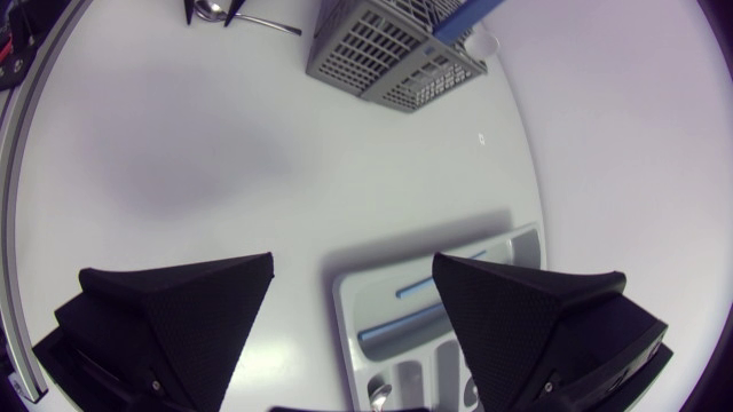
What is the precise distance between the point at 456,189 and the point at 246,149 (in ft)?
0.86

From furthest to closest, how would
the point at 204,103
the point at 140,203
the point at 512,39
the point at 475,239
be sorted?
the point at 512,39, the point at 475,239, the point at 204,103, the point at 140,203

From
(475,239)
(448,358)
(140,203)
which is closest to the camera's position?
(140,203)

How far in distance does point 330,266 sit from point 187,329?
0.17 meters

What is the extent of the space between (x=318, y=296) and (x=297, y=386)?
8.7cm

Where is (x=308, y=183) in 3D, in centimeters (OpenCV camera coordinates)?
(-4.1, -0.8, 22.4)

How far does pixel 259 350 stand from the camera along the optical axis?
0.17 metres

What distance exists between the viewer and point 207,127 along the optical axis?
18.6cm

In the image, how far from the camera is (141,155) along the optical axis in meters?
0.15

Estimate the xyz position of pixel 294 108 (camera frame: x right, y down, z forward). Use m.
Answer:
(-0.058, -0.080, 0.232)

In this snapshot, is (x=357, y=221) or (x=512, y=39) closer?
(x=357, y=221)

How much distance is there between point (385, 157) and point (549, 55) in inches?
23.71

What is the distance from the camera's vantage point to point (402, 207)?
0.901 ft

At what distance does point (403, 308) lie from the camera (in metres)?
0.25

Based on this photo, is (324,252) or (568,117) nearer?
(324,252)

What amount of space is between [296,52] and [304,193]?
156mm

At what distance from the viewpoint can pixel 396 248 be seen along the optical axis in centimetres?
25.9

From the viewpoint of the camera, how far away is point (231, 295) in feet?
0.23

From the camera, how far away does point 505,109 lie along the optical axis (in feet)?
1.67

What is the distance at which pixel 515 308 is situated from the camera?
0.05 m

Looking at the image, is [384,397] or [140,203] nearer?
[140,203]

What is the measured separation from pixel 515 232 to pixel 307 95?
1.010 ft

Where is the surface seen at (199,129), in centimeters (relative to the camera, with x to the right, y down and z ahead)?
(-12.8, -5.2, 18.2)
